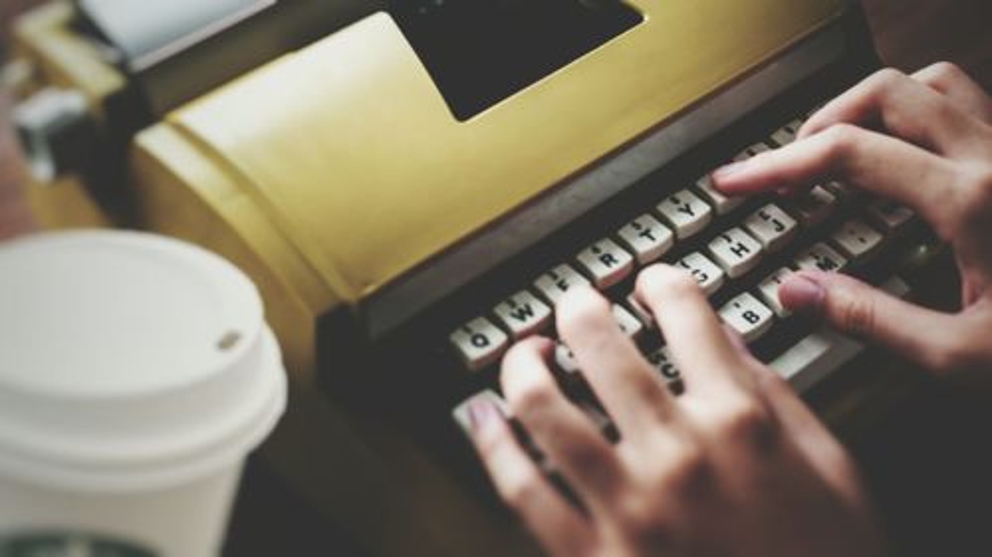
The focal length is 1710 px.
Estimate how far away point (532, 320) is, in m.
0.554
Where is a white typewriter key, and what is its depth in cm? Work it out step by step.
Location: (647, 238)
Endpoints: (620, 230), (671, 246)
Apparent span = sqrt((671 - 620)^2 + (246 - 230)^2) = 53 px
Actual span: about 1.8 cm
Depth = focal length * actual span / apparent span = 1710 * 1.8 / 53 = 58.1 cm
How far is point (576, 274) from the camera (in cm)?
57.1
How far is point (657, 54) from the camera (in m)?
0.588
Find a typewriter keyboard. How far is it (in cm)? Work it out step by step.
Location: (715, 262)
Endpoints: (449, 337), (913, 219)
Apparent span = sqrt((913 - 449)^2 + (337 - 219)^2) = 479 px
Actual span: about 16.4 cm
Depth = focal length * actual span / apparent span = 1710 * 16.4 / 479 = 58.5 cm
